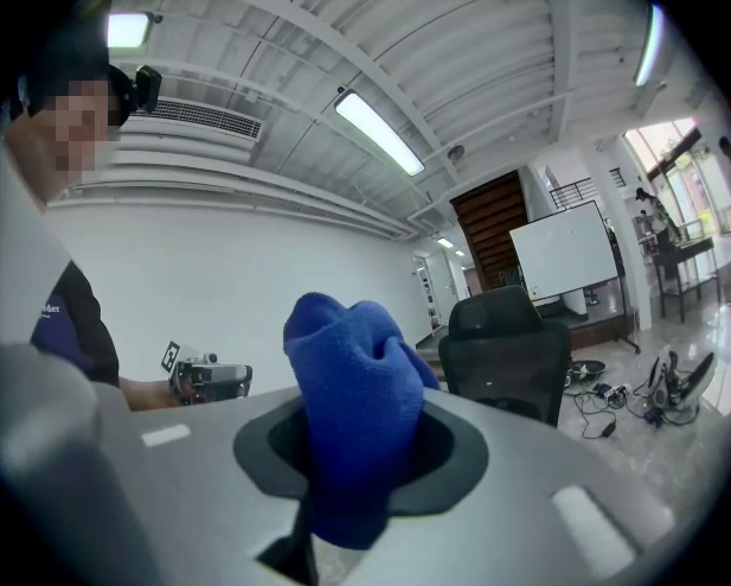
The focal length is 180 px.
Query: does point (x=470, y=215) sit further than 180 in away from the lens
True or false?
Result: False.
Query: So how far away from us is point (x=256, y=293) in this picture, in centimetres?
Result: 155.7 cm.
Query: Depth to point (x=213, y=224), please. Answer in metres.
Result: 1.361 m.
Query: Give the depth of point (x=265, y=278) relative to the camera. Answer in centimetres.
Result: 165.7 cm.
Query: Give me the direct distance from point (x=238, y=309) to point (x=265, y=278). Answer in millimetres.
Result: 406 mm.
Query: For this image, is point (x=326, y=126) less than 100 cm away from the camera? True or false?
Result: False.
